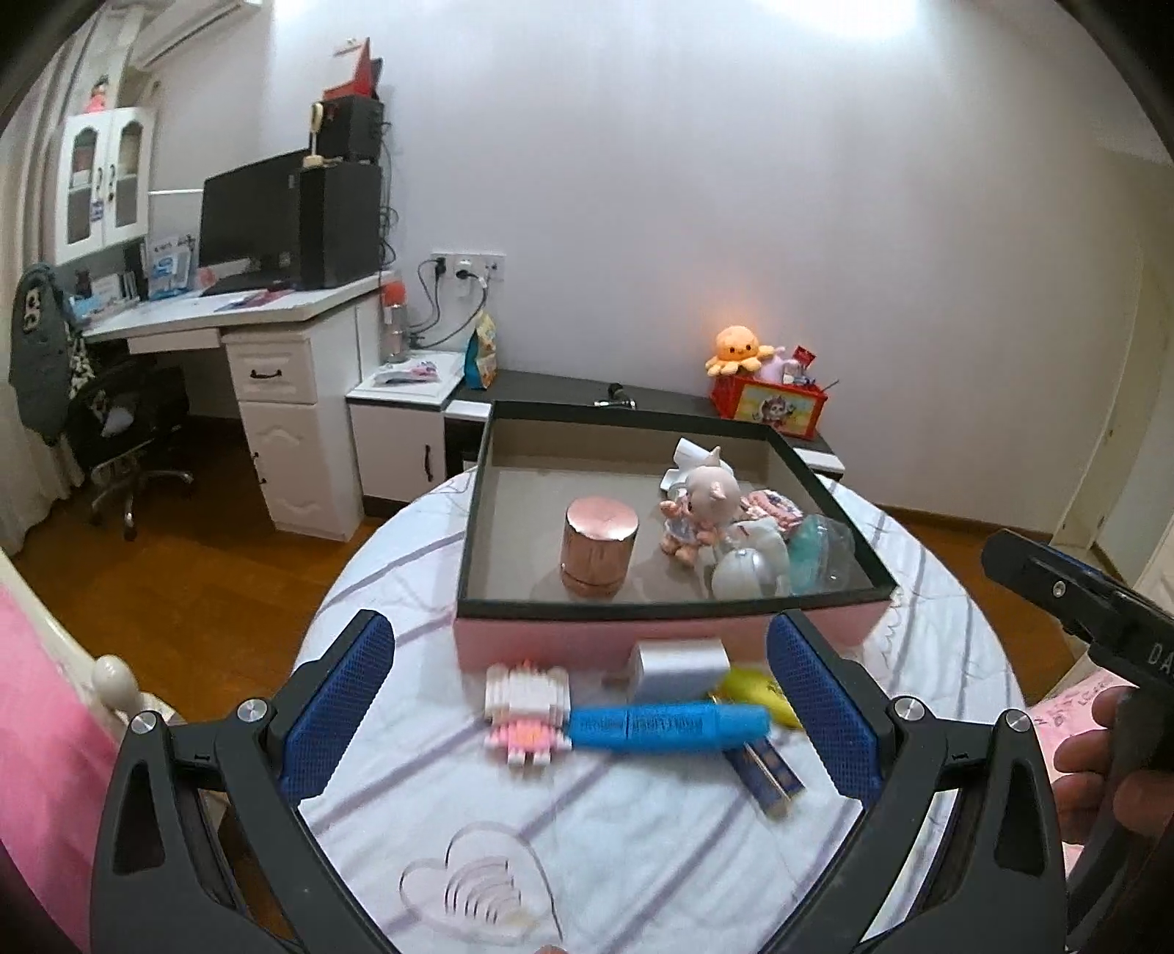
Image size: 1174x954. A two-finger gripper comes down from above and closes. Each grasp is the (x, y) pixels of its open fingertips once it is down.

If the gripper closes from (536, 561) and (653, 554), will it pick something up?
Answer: Yes

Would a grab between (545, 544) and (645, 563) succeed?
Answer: Yes

